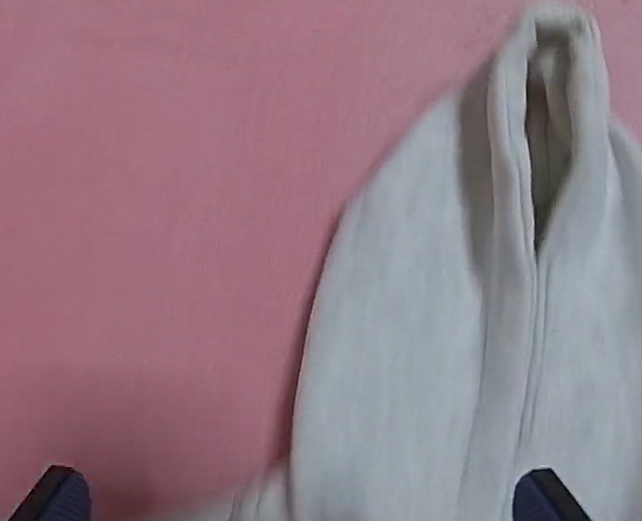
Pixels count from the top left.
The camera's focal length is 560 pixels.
[request] Could you check if the surface at (566, 366) is closer to the camera than 0.38 m? Return a boolean.
[reply] True
[request] Where along the depth axis is the surface at (527, 189), counting from the camera?
[reply] 0.276 m.
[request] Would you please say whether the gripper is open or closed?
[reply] It is open.
[request] At what distance from the camera does the light grey zip-up hoodie at (466, 368) appear?
[reply] 0.268 m.
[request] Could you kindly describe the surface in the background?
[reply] It is a plain, pink surface that looks like fabric.
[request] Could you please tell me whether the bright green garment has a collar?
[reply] The garment is pale grey, not green.
[request] Between the pink bed at (137, 49) and the light grey zip-up hoodie at (466, 368), how far is it?
[reply] 0.256 m.
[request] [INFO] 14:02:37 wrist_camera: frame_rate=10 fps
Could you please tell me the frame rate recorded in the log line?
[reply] The recorded frame rate is 10 fps.
